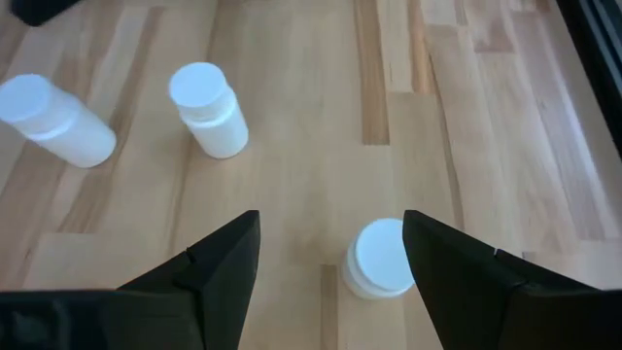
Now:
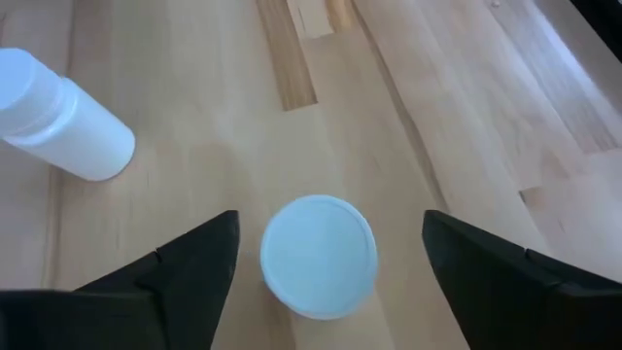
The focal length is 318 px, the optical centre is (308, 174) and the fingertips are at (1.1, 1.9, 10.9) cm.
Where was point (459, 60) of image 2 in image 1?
[503, 142]
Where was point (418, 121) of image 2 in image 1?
[461, 182]
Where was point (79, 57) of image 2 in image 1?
[214, 57]
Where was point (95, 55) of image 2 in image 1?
[227, 59]
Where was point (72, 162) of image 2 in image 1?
[211, 143]
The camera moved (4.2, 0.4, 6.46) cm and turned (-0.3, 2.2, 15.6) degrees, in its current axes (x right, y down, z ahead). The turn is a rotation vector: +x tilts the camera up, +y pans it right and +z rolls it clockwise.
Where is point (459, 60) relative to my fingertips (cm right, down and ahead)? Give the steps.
Same point in image 1: (503, 142)
Lens distortion: small
Without the rotation = (503, 142) rotated by (0.3, -2.2, -15.6) degrees = (471, 92)
Shift in y = 92 - 60 = 32 px
Pixels from centre = 92 - 174 = -82 px
Depth = (focal length * move down - pixels from centre * move ahead) / shift = (318 * 0.4 - (-82) * 6.46) / 32 = (127.2 - (-529.72)) / 32 = 656.92 / 32 = 20.5 cm
Right of the camera = (x - centre x) * depth / focal length = (459 - 308) * 20.5 / 318 = 9.7 cm
Down from the camera = (y - centre y) * depth / focal length = (60 - 174) * 20.5 / 318 = -7.3 cm
Offset = (right, down, depth) - fingertips = (9.7, -7.3, 20.5) - (1.1, 1.9, 10.9) = (8.6, -9.2, 9.6) cm
Between the fingers? no
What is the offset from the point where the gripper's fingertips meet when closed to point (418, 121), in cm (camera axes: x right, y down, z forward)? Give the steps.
Same point in image 1: (461, 182)
Lens distortion: small
Without the rotation = (461, 182) rotated by (0.3, -2.2, -15.6) degrees = (443, 141)
Shift in x = 443 - 418 = 25 px
Pixels from centre = 443 - 308 = 135 px
Depth = (focal length * move right - pixels from centre * move ahead) / shift = (318 * 4.2 - 135 * 6.46) / 25 = (1335.6 - 872.1) / 25 = 463.5 / 25 = 18.5 cm
Right of the camera = (x - centre x) * depth / focal length = (418 - 308) * 18.5 / 318 = 6.4 cm
Down from the camera = (y - centre y) * depth / focal length = (121 - 174) * 18.5 / 318 = -3.1 cm
Offset = (right, down, depth) - fingertips = (6.4, -3.1, 18.5) - (1.1, 1.9, 10.9) = (5.3, -5.0, 7.6) cm
Between the fingers? no
